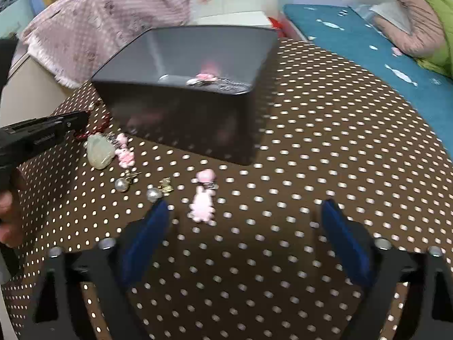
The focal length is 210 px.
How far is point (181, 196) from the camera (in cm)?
14.5
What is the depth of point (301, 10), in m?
1.10
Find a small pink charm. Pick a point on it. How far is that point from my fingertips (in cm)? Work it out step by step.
Where the fingertips would meet: at (246, 202), depth: about 12.9 cm
Small pink charm: at (202, 208), depth: about 13.1 cm
Forward = object depth - fingertip depth = 13.1 - 12.9 = 0.2 cm
Right of the fingertips: about -2.9 cm
Down from the fingertips: about 0.5 cm
Distance = sqrt(forward^2 + right^2 + down^2) = sqrt(0.2^2 + (-2.9)^2 + 0.5^2) = 2.9 cm
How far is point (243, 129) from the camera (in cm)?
12.4
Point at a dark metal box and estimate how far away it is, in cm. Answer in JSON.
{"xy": [142, 86], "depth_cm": 11.9}
